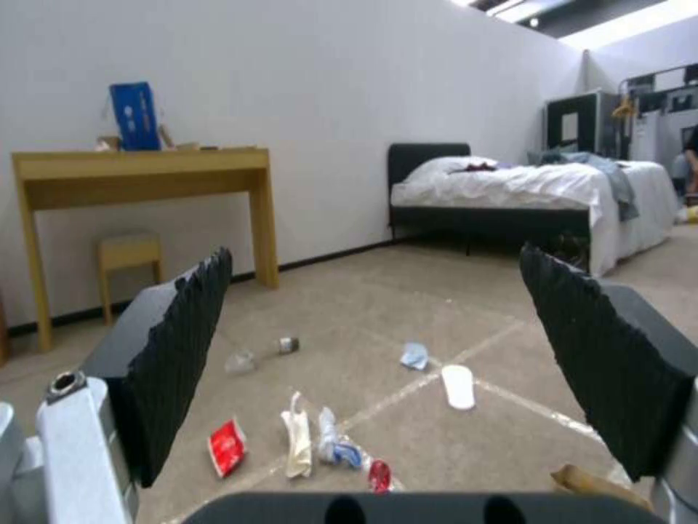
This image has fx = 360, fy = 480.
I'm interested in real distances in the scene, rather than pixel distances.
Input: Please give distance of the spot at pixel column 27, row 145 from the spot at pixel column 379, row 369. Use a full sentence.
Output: The spot at pixel column 27, row 145 and the spot at pixel column 379, row 369 sit about 2.27 m from each other.
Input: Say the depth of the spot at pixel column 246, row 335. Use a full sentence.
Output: The camera's distance to the spot at pixel column 246, row 335 comes out to 1.83 m.
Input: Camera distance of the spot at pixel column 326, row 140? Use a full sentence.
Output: The spot at pixel column 326, row 140 is at a depth of 3.27 m.
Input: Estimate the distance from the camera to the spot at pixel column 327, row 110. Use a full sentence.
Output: Relative to the camera, the spot at pixel column 327, row 110 sits at a depth of 3.25 m.
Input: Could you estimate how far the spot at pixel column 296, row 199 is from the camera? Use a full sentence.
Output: From the viewpoint of this photo, the spot at pixel column 296, row 199 is 3.13 m away.
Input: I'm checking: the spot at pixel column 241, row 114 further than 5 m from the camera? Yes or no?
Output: No
